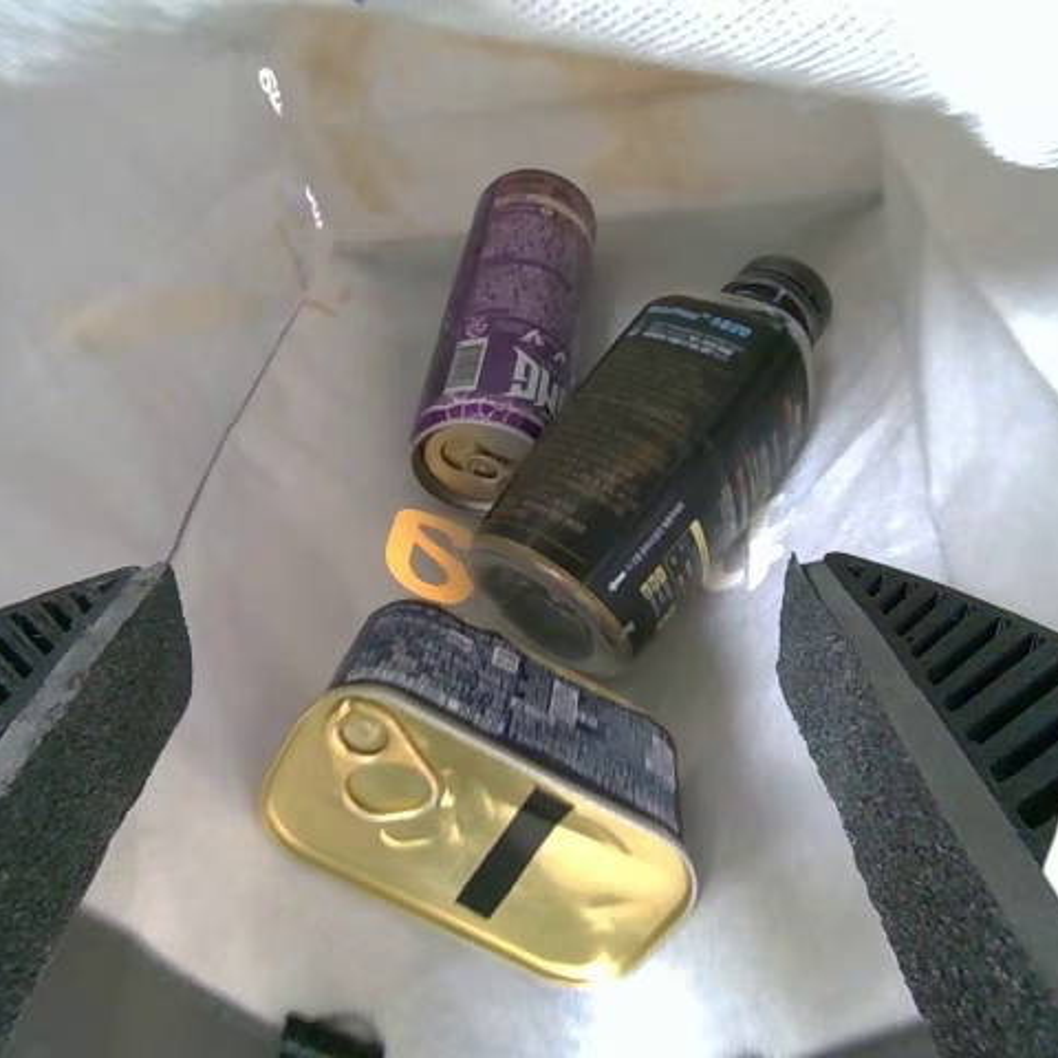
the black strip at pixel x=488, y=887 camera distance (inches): 8.0
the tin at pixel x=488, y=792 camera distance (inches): 7.7
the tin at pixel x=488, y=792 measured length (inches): 3.8
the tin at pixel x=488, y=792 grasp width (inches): 2.6
